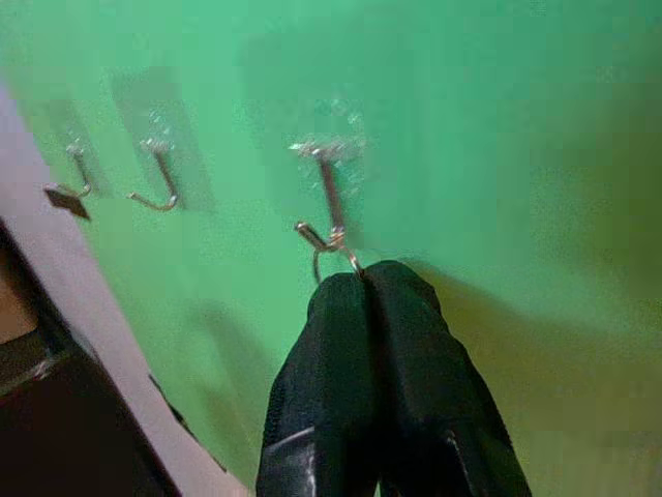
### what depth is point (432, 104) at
Around 3.0 in

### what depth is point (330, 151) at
Around 3.9 in

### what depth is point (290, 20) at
Around 3.5 in

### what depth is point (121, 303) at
Around 13.4 in

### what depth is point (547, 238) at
Around 2.9 in

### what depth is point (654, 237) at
Around 2.5 in

